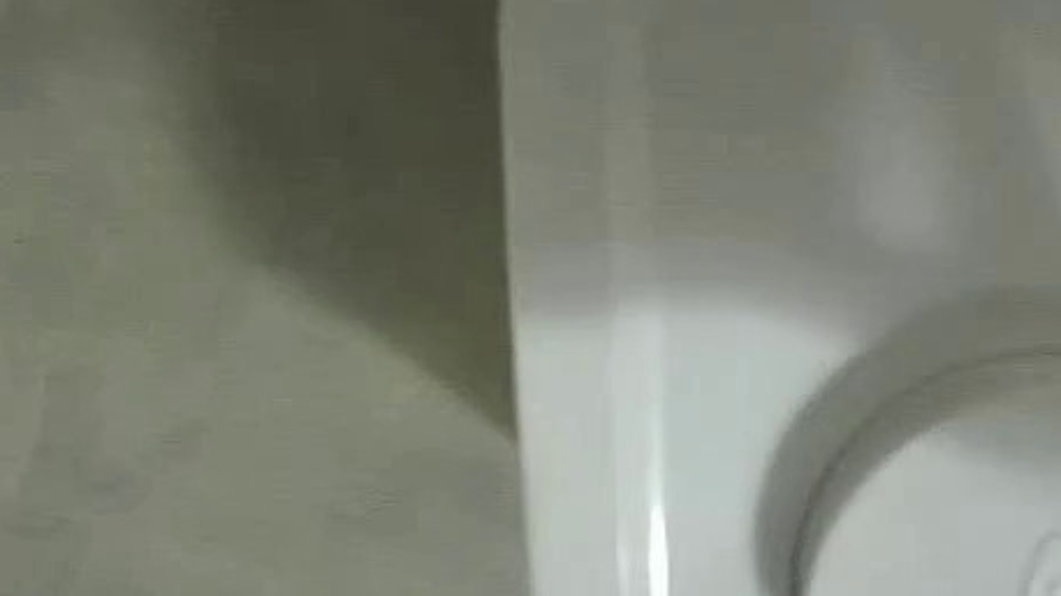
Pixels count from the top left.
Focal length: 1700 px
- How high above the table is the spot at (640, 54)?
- About 16.0 cm.
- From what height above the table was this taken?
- About 32.3 cm.
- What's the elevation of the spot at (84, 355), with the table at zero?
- About 0.0 cm.
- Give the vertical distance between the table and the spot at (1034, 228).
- About 16.1 cm.
